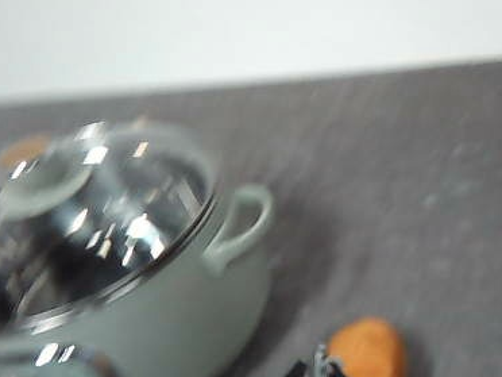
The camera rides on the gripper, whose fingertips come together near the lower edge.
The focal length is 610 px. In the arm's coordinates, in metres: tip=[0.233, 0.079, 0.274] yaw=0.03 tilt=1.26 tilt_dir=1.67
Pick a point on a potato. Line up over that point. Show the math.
Potato: pixel (370, 364)
Spot straight below the gripper: below the picture
Error right in the picture ~ -0.008 m
Error up in the picture ~ 0.171 m
Picture right, in the arm's axes = (cos(yaw), sin(yaw)) = (cos(0.03), sin(0.03)) = (1.000, 0.030)
Picture up, in the arm's axes = (-sin(yaw), cos(yaw)) = (-0.030, 1.000)
Move = error right * picture right + error up * picture up = -0.008 * (1.000, 0.030) + 0.171 * (-0.030, 1.000) = (-0.013, 0.171) m
Target = tip + move = (0.233, 0.079) + (-0.013, 0.171) = (0.220, 0.250) m
Distance to move = sqrt((-0.013)**2 + 0.171**2) = 0.171 m
Lined up to begin with (within 0.02 m)? 0.171 >= 0.02, so no
